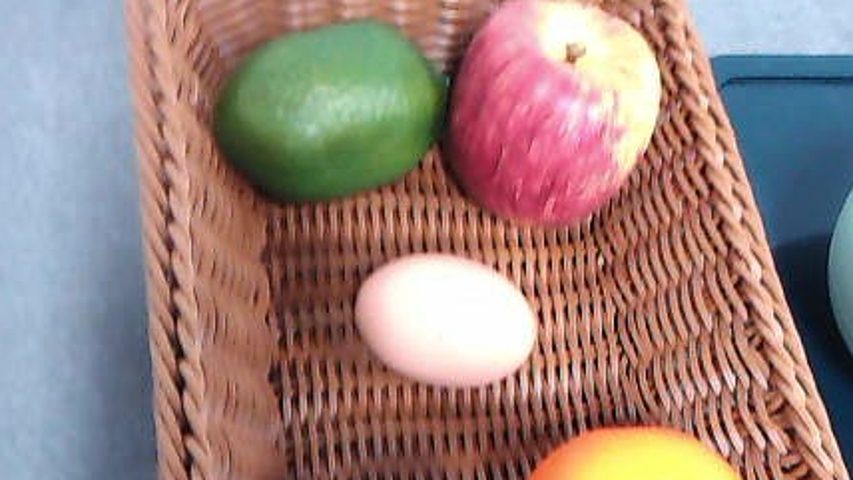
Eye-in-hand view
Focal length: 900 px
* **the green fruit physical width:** 2.1 inches
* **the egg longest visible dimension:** 2.3 inches
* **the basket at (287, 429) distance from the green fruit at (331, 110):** 4.1 inches
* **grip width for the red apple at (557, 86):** 2.6 inches
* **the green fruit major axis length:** 3.1 inches
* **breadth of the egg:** 1.6 inches
